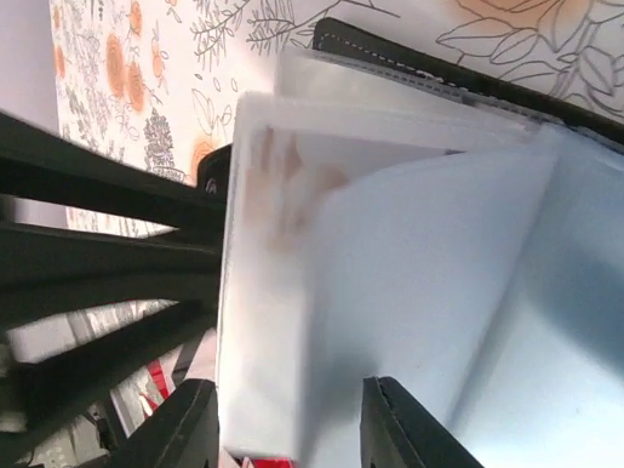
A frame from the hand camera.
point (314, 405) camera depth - 10.5 cm
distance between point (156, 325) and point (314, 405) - 4.7 cm
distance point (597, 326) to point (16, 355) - 12.1 cm
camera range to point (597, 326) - 9.5 cm
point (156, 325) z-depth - 12.9 cm
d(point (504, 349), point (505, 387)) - 0.8 cm
